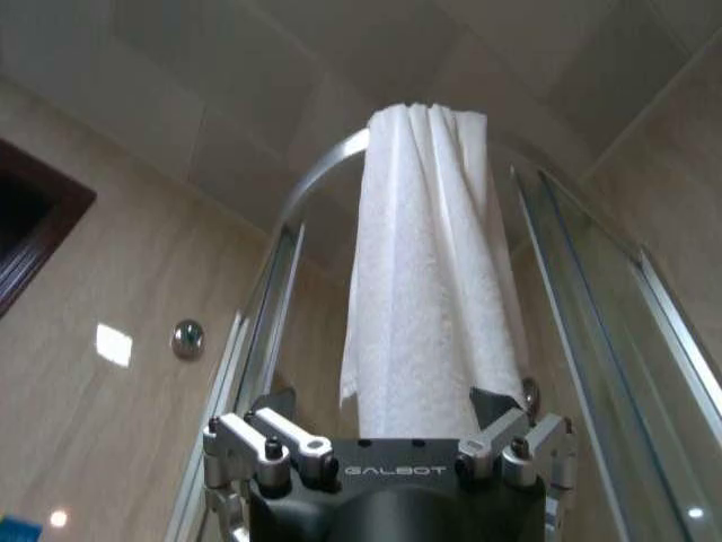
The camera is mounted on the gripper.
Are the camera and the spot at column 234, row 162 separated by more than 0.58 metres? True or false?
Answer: True.
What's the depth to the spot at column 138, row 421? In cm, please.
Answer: ~94.6 centimetres.
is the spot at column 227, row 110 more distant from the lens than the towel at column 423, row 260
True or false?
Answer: True.
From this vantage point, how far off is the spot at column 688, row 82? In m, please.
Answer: ~1.036 metres.
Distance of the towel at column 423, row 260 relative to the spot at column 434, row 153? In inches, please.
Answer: ~9.5 inches.
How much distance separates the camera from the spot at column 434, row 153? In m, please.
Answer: ~0.632 metres.
